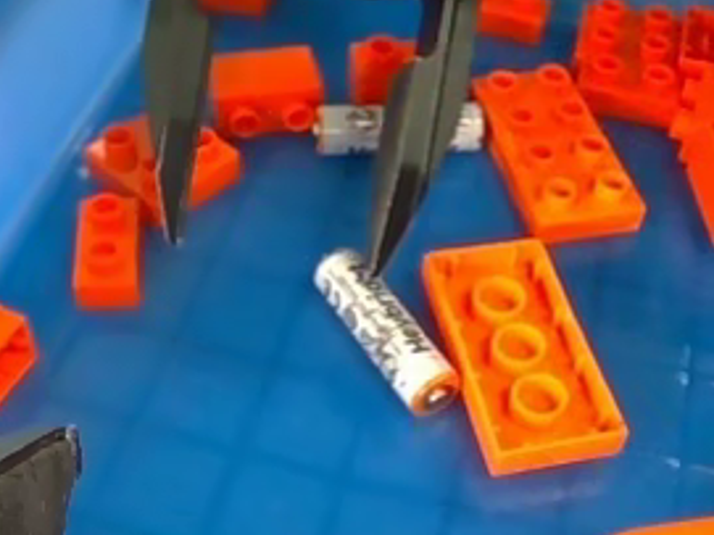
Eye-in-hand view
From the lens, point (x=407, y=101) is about 24.1 centimeters away.
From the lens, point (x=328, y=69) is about 31.5 centimeters away.
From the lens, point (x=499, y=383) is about 23.2 centimeters away.
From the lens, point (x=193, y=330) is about 24.7 centimeters away.
